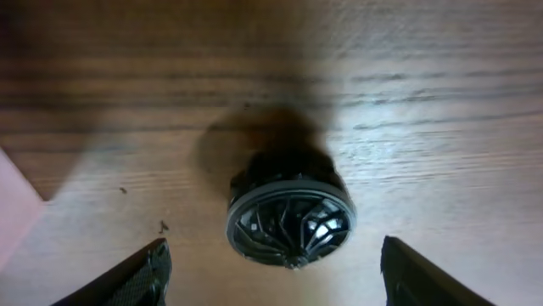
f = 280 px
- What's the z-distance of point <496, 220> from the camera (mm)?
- Roughly 151 mm from the viewpoint.
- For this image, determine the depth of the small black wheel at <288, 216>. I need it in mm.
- Estimated at 99 mm.
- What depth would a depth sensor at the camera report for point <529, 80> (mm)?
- Around 97 mm.
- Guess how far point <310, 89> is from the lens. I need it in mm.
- Maybe 94 mm.
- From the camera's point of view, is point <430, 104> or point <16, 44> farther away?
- It would be point <430, 104>.
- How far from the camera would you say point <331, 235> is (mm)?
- Looks like 104 mm.
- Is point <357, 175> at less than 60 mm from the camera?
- no
